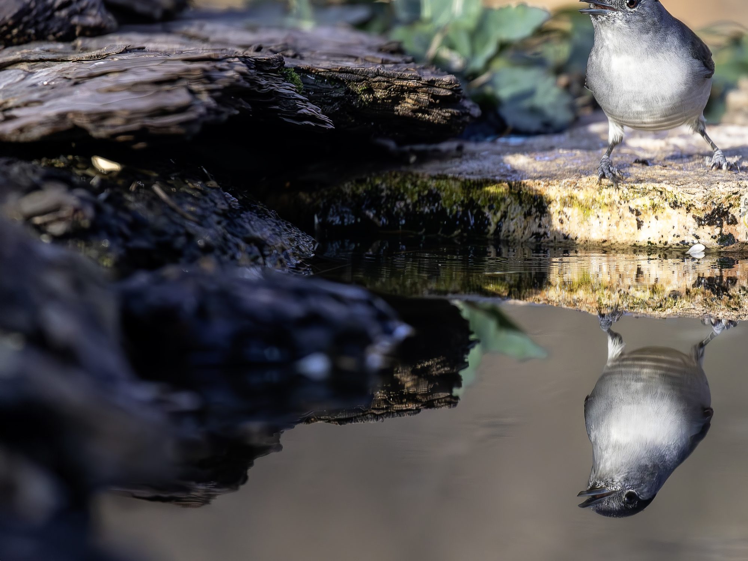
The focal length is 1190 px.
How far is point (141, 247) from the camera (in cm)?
53.5
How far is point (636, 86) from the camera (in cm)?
66.2
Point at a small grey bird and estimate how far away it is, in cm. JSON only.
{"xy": [645, 67], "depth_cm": 66.2}
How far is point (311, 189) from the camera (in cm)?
72.4
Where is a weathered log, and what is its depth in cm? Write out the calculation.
Position in the image: (353, 78)
Edges: (170, 23), (469, 121)
Size in pixels = sqrt((469 - 170)^2 + (121 - 23)^2) = 315 px
Real size ≈ 18.7 cm
Depth = focal length * real size / size in pixels = 1190 * 18.7 / 315 = 70.6 cm
